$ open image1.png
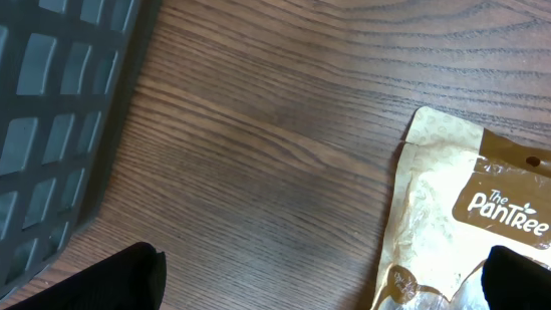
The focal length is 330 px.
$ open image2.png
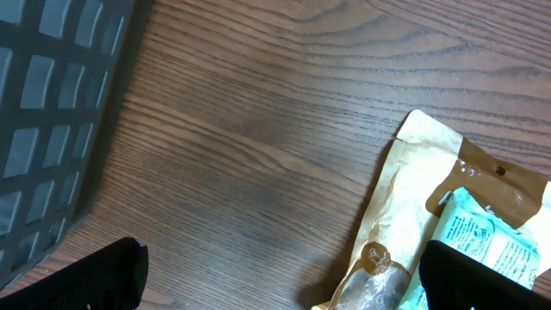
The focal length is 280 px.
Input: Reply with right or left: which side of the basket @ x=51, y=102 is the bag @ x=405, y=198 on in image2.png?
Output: right
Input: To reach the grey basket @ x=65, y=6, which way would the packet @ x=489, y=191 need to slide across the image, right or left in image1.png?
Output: left
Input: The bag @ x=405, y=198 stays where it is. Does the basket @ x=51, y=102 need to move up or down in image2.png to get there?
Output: down
